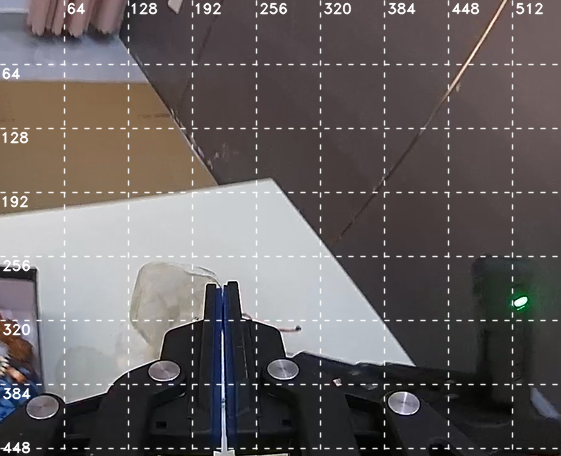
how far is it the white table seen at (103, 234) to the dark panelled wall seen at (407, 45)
My estimate is 68.2 centimetres.

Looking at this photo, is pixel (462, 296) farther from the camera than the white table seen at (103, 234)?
yep

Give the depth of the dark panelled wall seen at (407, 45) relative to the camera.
Estimated at 70.7 centimetres.

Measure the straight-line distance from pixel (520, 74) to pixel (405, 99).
Around 25.2 centimetres.

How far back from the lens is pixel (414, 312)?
Maybe 79.3 centimetres.

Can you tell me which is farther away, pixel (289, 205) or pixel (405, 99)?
My answer is pixel (405, 99).

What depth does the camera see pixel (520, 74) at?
About 56.1 centimetres from the camera.

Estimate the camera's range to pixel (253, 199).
Somewhere near 47.7 centimetres.

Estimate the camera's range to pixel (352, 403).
Around 7.9 centimetres.

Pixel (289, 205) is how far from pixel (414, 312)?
approx 45.7 centimetres

